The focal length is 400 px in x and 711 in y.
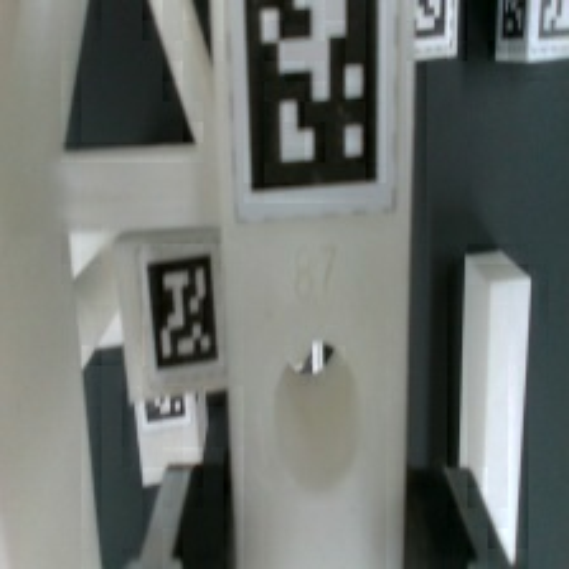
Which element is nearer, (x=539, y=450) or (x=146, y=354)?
(x=146, y=354)

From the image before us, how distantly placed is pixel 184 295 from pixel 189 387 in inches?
0.72

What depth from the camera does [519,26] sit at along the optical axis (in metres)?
0.191

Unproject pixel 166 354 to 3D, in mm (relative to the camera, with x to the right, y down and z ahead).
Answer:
(-41, 14, 134)

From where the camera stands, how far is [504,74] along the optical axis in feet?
0.708

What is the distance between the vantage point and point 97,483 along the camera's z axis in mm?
251

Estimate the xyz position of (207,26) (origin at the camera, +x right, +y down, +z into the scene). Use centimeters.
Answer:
(-4.2, -7.3, 20.6)

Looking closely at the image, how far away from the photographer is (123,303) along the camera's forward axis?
0.432 feet

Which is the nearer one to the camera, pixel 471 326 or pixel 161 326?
pixel 161 326

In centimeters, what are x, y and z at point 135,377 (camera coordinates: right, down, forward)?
(-5.1, 1.8, 13.6)

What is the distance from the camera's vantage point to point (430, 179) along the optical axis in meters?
0.224

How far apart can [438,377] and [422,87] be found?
0.318 feet

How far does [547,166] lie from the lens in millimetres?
224

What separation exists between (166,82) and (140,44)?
0.016 metres

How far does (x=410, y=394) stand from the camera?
0.801 feet

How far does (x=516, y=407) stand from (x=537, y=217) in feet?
0.209

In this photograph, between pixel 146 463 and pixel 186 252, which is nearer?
pixel 186 252

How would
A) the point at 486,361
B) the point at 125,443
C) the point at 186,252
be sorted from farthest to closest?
1. the point at 125,443
2. the point at 486,361
3. the point at 186,252

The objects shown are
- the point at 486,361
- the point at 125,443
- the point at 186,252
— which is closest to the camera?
the point at 186,252

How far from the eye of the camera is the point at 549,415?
24.9cm

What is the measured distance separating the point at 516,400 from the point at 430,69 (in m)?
0.108

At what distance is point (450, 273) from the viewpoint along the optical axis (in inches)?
9.17

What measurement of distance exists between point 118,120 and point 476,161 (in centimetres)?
19.6
